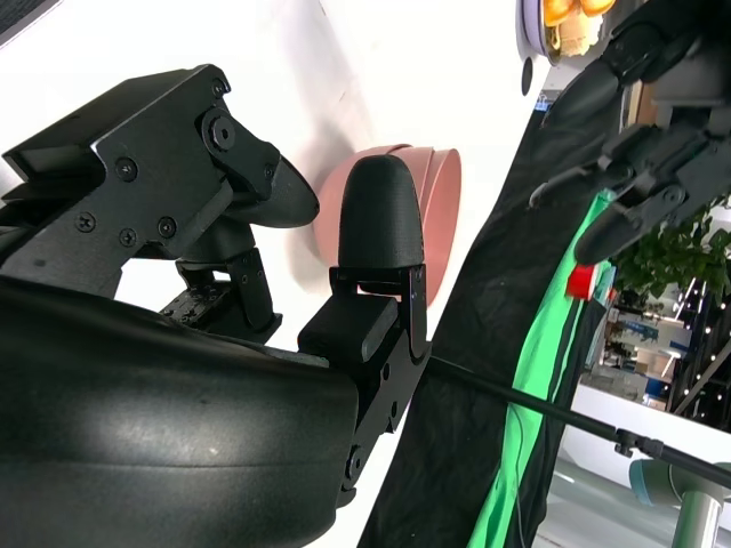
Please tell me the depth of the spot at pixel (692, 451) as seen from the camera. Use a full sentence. The z-distance from the camera to the spot at pixel (692, 451) is 164.9 cm.
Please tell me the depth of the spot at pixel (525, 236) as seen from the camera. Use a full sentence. The z-distance from the camera to the spot at pixel (525, 236) is 89.2 cm.
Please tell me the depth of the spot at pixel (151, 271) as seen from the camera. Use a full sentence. The z-distance from the camera to the spot at pixel (151, 271) is 23.9 cm.
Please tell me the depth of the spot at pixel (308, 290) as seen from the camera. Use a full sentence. The z-distance from the camera to the spot at pixel (308, 290) is 36.1 cm.
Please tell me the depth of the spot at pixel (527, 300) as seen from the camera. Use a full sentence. The z-distance from the camera to the spot at pixel (527, 300) is 85.2 cm.
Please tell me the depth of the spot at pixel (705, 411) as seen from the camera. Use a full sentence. The z-distance from the camera to the spot at pixel (705, 411) is 650.8 cm.
